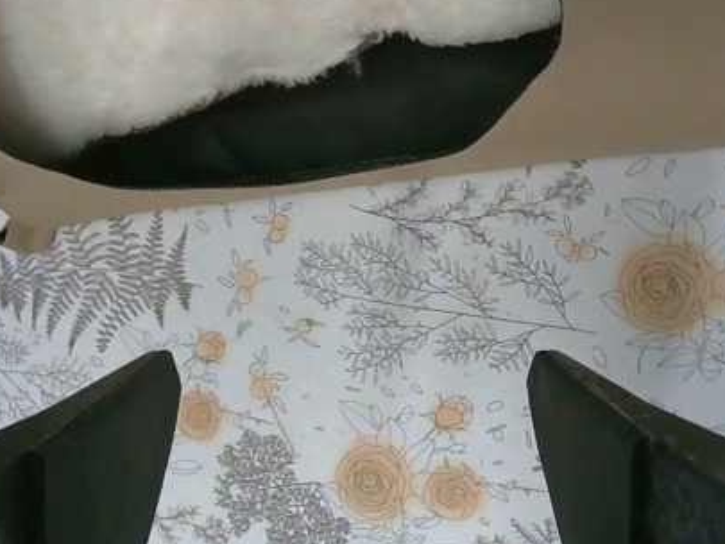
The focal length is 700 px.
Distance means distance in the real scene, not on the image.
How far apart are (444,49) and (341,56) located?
0.049 metres

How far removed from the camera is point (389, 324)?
0.362 m

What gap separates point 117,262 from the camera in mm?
414

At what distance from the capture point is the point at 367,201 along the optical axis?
0.369m

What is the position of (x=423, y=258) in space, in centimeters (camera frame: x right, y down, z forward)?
(3.1, -0.7, 35.8)

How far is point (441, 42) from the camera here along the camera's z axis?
0.309 metres

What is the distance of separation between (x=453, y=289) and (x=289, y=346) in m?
0.094

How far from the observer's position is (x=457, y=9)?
0.289m

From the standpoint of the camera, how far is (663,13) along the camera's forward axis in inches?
8.70

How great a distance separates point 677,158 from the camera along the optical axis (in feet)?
1.064

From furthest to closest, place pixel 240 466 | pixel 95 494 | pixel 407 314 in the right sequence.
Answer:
pixel 240 466 → pixel 407 314 → pixel 95 494

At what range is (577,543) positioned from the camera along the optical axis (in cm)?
11.8

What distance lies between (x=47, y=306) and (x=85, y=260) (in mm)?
40

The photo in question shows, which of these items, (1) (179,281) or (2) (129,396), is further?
(1) (179,281)

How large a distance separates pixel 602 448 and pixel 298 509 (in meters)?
0.292

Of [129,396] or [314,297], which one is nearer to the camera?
[129,396]

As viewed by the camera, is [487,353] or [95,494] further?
[487,353]

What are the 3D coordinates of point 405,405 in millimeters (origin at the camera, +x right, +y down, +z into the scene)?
(22, 68, 357)

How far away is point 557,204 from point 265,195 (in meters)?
0.153

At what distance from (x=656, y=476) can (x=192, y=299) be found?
0.338m

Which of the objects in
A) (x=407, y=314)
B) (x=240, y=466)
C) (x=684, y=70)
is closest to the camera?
(x=684, y=70)

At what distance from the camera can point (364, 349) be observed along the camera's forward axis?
1.198 ft

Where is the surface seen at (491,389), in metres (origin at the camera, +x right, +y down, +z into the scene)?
(0.063, 0.058, 0.344)
